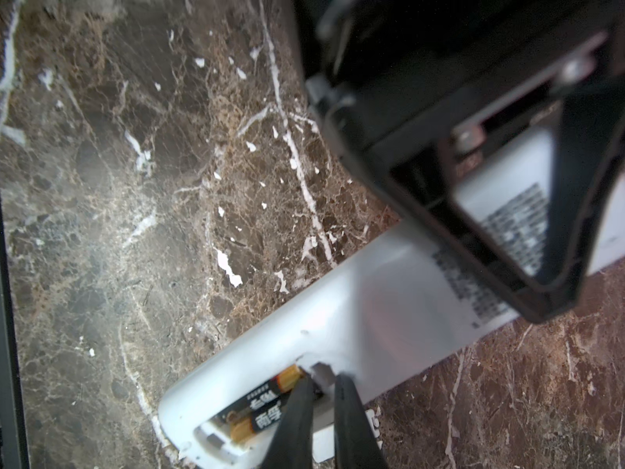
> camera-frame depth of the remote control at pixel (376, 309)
0.085 meters
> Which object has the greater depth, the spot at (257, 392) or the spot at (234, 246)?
the spot at (234, 246)
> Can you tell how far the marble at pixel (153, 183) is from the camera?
0.202 meters
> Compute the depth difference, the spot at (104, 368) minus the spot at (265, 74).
-0.033 meters
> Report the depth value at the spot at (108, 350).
0.191 meters
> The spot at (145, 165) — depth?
0.201 meters
